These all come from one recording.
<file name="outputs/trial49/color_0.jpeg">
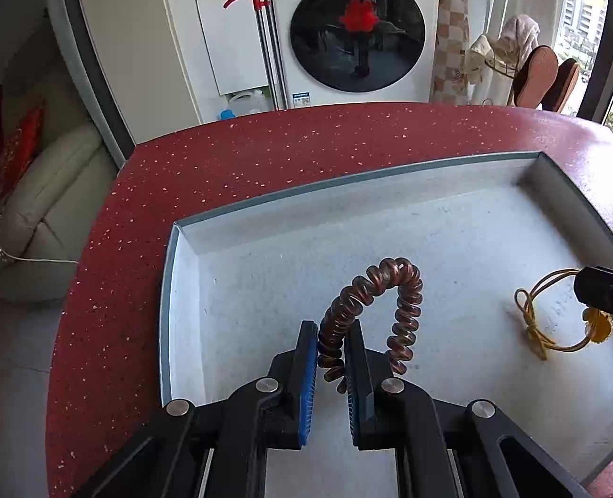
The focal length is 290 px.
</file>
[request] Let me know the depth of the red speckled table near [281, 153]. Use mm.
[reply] about 262 mm
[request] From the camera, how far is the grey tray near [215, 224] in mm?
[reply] about 174 mm
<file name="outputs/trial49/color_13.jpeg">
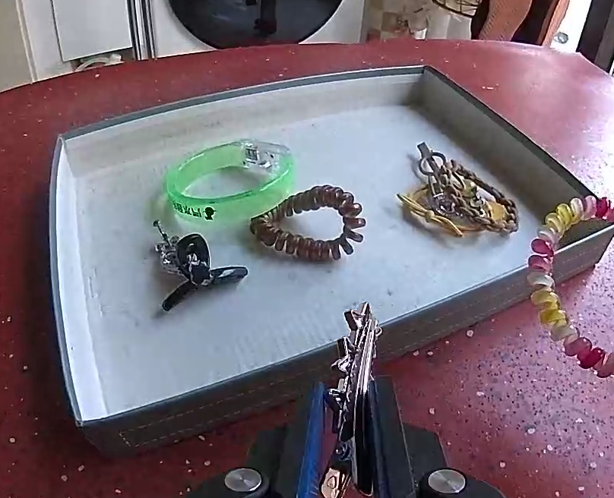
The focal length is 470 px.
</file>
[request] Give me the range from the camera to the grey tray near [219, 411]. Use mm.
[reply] about 171 mm
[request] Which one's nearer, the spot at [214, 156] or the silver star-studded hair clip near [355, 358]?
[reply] the silver star-studded hair clip near [355, 358]
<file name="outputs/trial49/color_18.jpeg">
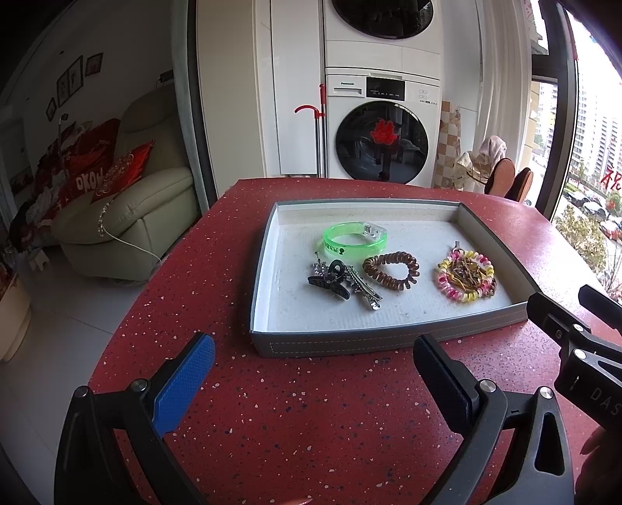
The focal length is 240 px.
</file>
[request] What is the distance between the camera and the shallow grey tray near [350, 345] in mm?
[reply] about 170 mm
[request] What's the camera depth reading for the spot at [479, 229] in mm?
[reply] about 281 mm
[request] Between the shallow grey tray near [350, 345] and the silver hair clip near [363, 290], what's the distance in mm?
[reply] about 66 mm
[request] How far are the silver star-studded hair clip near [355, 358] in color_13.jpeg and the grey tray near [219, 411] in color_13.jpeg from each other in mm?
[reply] about 72 mm
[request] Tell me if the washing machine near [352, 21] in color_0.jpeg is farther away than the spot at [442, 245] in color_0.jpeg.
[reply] yes
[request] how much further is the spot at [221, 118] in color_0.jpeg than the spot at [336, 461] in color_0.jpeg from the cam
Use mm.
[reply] about 863 mm
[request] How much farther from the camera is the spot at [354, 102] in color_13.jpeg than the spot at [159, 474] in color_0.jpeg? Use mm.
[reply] 313 mm
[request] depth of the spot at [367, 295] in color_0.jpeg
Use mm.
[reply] about 104 mm
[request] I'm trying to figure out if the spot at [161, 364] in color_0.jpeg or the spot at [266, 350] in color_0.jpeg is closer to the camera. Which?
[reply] the spot at [161, 364] in color_0.jpeg
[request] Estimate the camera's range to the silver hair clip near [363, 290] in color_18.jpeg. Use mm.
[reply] about 222 mm
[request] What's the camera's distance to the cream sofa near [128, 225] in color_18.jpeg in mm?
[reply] about 706 mm
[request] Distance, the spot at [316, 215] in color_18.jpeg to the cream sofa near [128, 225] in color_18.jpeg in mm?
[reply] about 806 mm
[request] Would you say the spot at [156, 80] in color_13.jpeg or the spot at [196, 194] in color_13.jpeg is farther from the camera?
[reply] the spot at [156, 80] in color_13.jpeg
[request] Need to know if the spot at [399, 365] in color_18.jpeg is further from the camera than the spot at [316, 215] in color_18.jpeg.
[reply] no
